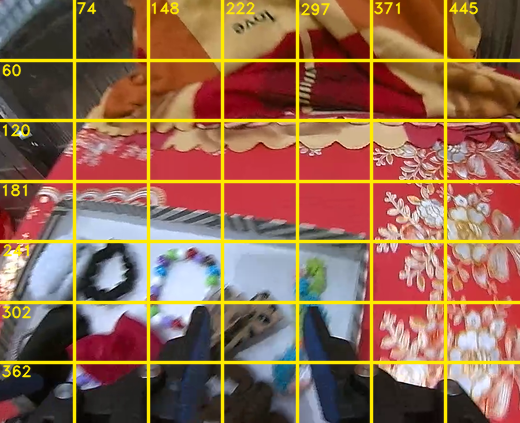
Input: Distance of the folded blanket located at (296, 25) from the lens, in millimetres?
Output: 316 mm, roughly.
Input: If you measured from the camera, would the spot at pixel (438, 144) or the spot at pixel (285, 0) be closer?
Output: The nearer one is the spot at pixel (438, 144).
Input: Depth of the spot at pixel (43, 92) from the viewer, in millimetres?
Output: Approximately 715 mm.
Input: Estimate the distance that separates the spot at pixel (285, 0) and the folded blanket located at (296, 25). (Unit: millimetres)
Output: ~45 mm
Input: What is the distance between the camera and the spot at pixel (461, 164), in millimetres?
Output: I'd say 240 mm.
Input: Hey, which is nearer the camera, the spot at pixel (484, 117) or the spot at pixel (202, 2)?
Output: Closer: the spot at pixel (484, 117)
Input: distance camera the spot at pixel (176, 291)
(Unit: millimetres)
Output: Somewhere near 222 mm.
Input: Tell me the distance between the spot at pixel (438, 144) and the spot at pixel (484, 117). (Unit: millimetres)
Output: About 85 mm apart.
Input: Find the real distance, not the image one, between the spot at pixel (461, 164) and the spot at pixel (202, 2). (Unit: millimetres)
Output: Around 384 mm, point to point.
